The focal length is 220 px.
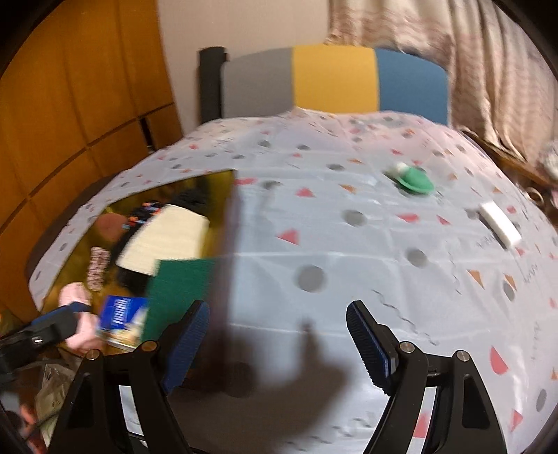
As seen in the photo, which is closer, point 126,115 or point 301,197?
point 301,197

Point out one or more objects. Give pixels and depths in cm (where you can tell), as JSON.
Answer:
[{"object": "gold tray", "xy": [220, 209]}, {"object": "blue tissue pack", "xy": [120, 320], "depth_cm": 15.3}, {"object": "green brush", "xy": [413, 180], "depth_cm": 29.6}, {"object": "white block", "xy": [499, 225]}, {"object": "green sponge", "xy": [178, 293], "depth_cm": 16.3}]

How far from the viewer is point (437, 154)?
37.6 centimetres

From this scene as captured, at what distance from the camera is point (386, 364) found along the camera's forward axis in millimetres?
64

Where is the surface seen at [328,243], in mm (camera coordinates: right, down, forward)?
(58, 0, 239)

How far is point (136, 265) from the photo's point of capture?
20.3cm

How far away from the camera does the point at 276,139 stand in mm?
541

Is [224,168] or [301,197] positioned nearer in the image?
[301,197]

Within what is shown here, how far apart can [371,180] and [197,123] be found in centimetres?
137.7

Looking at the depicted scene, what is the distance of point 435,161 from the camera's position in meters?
0.368

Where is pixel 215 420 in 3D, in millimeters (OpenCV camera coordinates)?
(-48, 136, 118)

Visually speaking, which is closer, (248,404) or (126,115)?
(248,404)

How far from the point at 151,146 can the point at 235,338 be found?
1.330 m

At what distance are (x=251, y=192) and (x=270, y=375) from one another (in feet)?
0.878

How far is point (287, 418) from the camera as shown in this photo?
0.117 m

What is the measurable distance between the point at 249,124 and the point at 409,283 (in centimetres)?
67.2

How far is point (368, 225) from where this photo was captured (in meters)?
0.257

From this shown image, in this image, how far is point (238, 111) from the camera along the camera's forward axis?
90.2 centimetres
